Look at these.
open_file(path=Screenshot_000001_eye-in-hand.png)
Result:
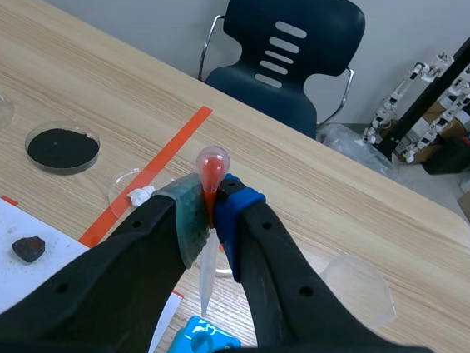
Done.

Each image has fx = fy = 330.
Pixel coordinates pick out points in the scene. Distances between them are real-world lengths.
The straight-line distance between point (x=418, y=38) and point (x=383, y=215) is 129.0 centimeters.
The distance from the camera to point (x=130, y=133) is 49.5 centimeters.
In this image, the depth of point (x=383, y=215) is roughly 54.8 centimeters.
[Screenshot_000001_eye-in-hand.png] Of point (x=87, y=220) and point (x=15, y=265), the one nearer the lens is point (x=15, y=265).
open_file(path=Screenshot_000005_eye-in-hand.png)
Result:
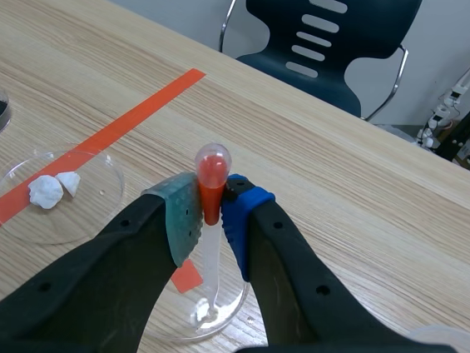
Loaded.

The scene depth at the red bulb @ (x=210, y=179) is 10.5 centimeters.
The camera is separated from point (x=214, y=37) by 108.6 centimeters.
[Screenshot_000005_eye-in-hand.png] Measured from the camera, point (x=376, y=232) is 29.6 centimeters away.
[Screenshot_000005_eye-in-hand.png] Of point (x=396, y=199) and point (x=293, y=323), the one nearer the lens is point (x=293, y=323).
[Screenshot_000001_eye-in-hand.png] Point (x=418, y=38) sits 146.0 centimeters from the camera.
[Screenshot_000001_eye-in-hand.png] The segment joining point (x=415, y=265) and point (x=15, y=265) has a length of 53.7 centimeters.
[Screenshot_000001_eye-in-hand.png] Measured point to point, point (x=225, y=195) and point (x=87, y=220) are 33.4 centimeters apart.
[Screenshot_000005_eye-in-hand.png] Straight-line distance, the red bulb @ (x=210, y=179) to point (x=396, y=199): 28.7 centimeters.
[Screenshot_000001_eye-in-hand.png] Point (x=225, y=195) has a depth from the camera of 10.4 centimeters.
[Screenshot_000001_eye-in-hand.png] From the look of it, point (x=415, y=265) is 49.9 centimeters from the camera.
